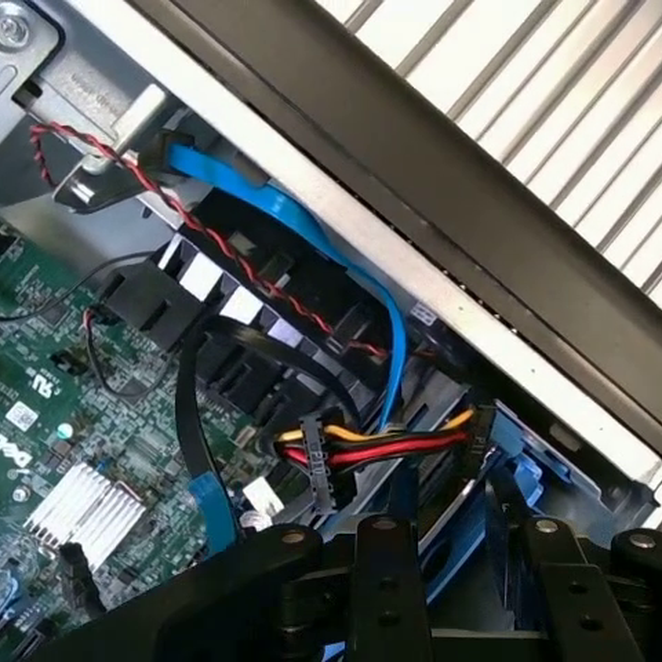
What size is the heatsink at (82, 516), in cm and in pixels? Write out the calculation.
Actual size ~ 4.4 cm
Edges: (51, 491), (118, 544)
Size in pixels = sqrt((118 - 51)**2 + (544 - 491)**2) = 85 px
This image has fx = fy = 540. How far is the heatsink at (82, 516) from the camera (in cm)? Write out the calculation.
Depth = focal length * actual size / size in pixels = 540 * 4.4 / 85 = 28.0 cm
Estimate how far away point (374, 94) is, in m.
0.153
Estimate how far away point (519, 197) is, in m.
0.161
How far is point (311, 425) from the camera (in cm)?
13.2
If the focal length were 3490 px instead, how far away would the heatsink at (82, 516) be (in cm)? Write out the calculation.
Depth = focal length * actual size / size in pixels = 3490 * 4.4 / 85 = 180.7 cm
